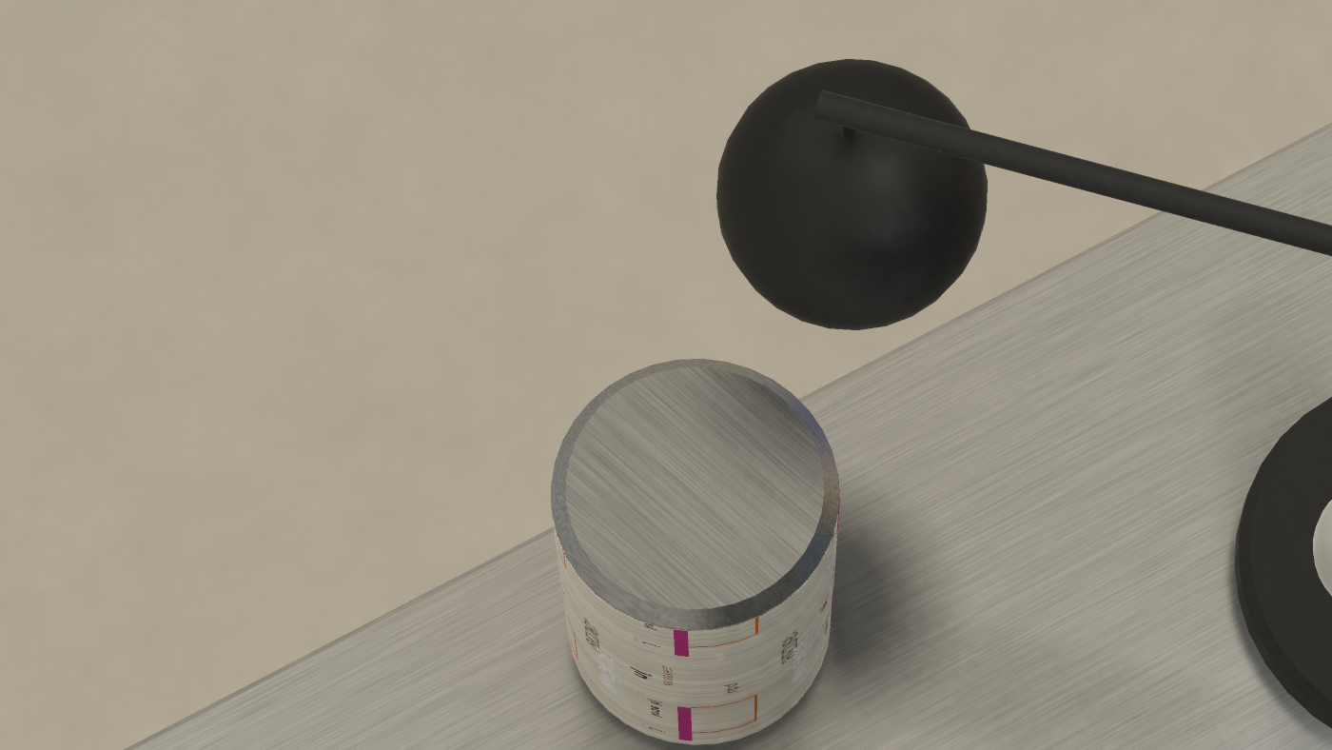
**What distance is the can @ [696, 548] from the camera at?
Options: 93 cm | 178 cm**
93 cm

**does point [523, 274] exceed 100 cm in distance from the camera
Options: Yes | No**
Yes

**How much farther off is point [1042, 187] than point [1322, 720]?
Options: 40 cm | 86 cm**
86 cm

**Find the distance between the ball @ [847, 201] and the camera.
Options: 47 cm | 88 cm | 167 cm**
88 cm

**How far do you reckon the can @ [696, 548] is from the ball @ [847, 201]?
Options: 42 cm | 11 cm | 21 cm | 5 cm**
11 cm

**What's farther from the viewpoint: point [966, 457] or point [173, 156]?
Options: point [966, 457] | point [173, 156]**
point [173, 156]

